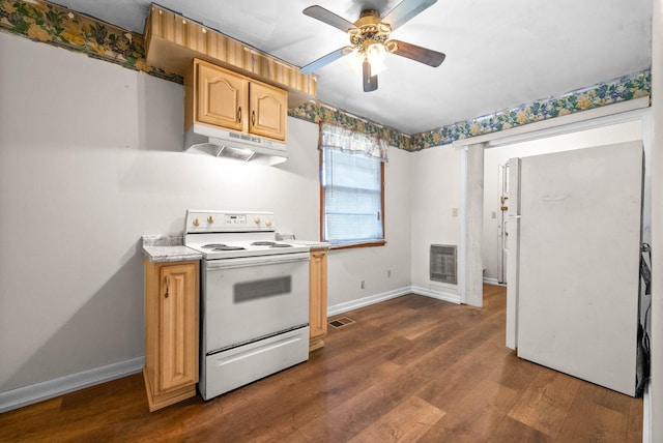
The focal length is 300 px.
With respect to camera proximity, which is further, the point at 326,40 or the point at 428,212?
the point at 428,212

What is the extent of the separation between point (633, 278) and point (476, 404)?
1.30m

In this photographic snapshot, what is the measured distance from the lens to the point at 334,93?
312 cm

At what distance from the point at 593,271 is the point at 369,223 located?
231 cm

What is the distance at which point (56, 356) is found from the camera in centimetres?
190

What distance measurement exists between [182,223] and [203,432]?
145 centimetres

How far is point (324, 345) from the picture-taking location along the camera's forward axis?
2654 mm

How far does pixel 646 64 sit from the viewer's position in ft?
8.33

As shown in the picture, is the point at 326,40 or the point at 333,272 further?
the point at 333,272

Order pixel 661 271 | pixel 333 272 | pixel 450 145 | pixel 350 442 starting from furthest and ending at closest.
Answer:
pixel 450 145, pixel 333 272, pixel 350 442, pixel 661 271

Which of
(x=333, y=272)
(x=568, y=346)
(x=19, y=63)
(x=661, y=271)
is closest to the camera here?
(x=661, y=271)

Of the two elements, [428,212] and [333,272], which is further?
[428,212]

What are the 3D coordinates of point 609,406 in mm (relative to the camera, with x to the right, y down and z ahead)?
(1712, 1138, 1817)

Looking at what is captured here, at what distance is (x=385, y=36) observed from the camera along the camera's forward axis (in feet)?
6.20

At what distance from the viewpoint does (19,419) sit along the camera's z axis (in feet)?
5.48

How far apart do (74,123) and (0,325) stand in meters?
1.31

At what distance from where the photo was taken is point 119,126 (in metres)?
2.11

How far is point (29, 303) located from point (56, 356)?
0.38 m

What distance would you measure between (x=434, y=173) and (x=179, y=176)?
3.33 meters

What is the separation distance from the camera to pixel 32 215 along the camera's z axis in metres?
1.84

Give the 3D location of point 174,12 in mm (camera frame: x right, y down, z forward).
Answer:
(-1027, -1366, 1932)

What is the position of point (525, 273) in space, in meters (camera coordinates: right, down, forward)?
(1.58, 0.42, 2.40)

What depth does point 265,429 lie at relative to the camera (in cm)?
162
